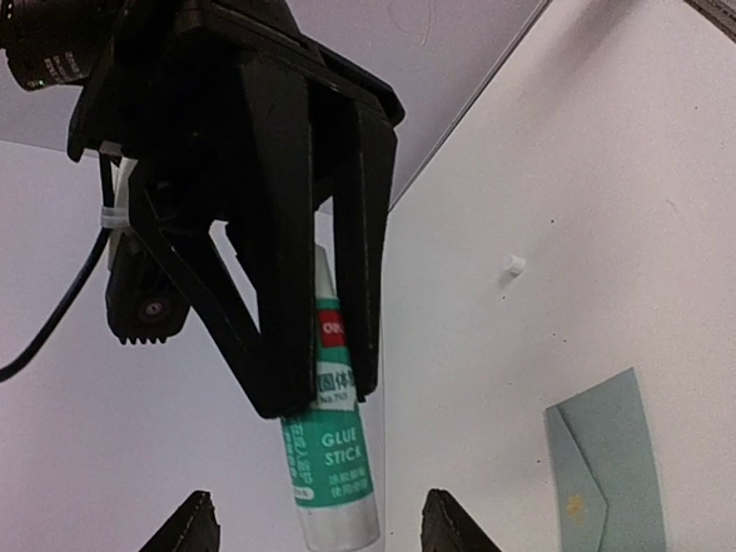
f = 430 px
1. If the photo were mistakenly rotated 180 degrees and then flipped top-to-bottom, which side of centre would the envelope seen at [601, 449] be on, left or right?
left
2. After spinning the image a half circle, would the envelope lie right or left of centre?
left
